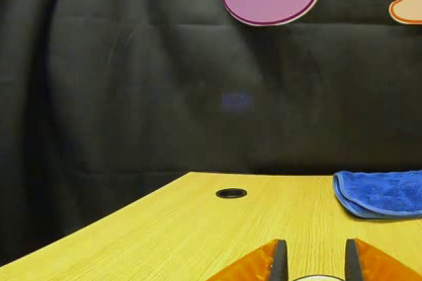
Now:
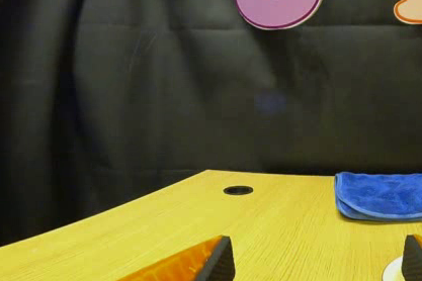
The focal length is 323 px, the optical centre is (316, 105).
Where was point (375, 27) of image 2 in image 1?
[368, 26]
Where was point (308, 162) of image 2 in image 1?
[296, 162]
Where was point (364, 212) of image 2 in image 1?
[376, 211]
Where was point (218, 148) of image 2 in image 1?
[201, 148]
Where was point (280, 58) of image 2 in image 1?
[268, 55]
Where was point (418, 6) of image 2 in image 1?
[412, 6]
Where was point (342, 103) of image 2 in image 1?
[334, 102]
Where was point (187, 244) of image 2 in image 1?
[200, 254]
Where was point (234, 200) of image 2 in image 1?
[231, 204]
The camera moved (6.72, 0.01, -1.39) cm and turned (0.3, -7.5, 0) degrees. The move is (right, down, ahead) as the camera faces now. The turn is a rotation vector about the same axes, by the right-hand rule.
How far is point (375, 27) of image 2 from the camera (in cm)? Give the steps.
Match in image 1: (368, 26)
Lens distortion: too large to triangulate
Depth ≈ 63.7 cm
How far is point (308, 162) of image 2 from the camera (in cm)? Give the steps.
Match in image 1: (296, 162)
Lens distortion: too large to triangulate
Depth ≈ 68.8 cm
